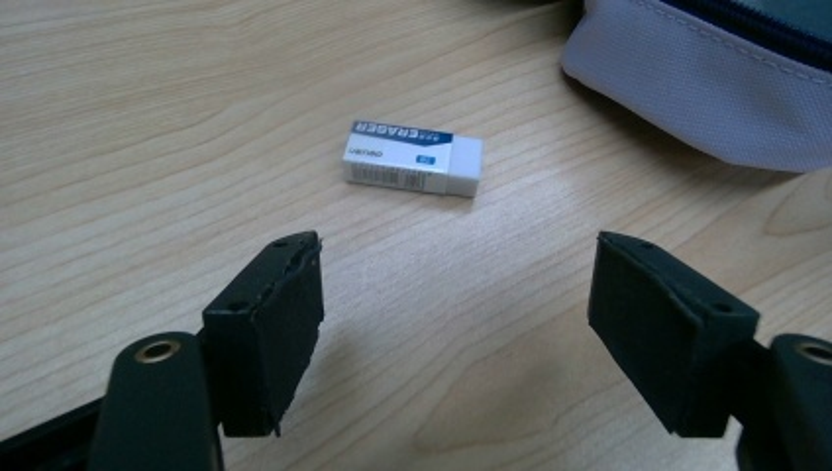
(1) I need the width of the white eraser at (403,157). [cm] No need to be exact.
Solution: 2 cm
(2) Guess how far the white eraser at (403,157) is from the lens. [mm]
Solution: 132 mm
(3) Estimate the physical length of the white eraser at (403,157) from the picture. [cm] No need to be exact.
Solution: 4 cm
